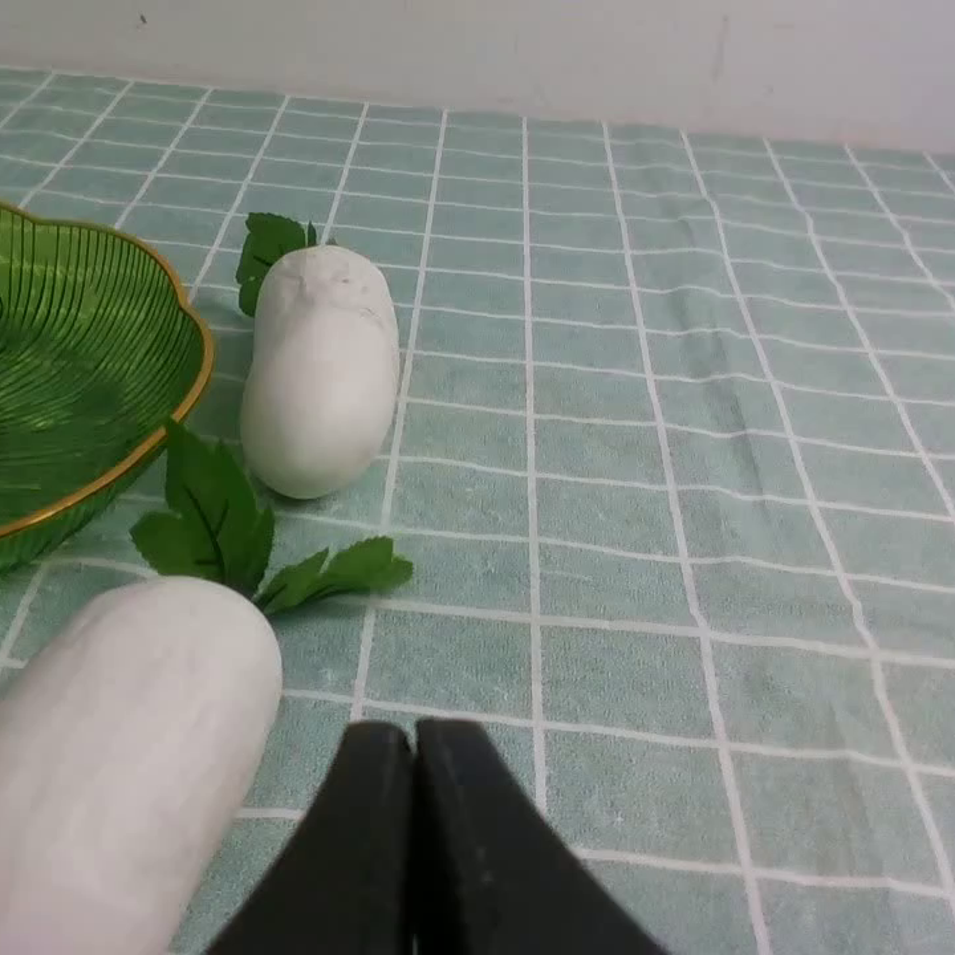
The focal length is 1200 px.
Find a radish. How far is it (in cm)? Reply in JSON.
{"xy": [80, 811], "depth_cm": 22.9}
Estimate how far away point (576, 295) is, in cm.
53.4
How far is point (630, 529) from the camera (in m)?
0.39
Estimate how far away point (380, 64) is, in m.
0.73
